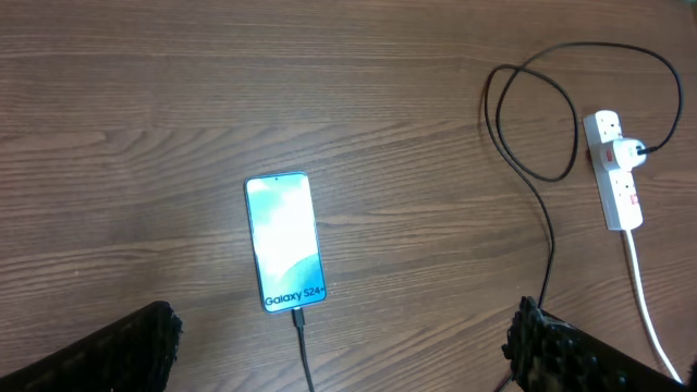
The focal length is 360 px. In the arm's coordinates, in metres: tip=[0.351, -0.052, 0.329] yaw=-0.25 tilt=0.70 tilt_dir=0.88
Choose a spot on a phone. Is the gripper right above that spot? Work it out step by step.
Phone: pixel (279, 199)
Spot straight below the gripper: (250, 269)
Error right in the picture ~ 0.030 m
Error up in the picture ~ 0.082 m
Picture right, in the arm's axes = (cos(yaw), sin(yaw)) = (cos(-0.25), sin(-0.25)) = (0.969, -0.247)
Picture up, in the arm's axes = (-sin(yaw), cos(yaw)) = (0.247, 0.969)
Move = error right * picture right + error up * picture up = 0.030 * (0.969, -0.247) + 0.082 * (0.247, 0.969) = (0.049, 0.072) m
New position = tip + move = (0.351, -0.052) + (0.049, 0.072) = (0.400, 0.020) m
Length of the move = sqrt(0.049**2 + 0.072**2) = 0.087 m
Lined up (within 0.02 m)? 0.087 >= 0.02, so no
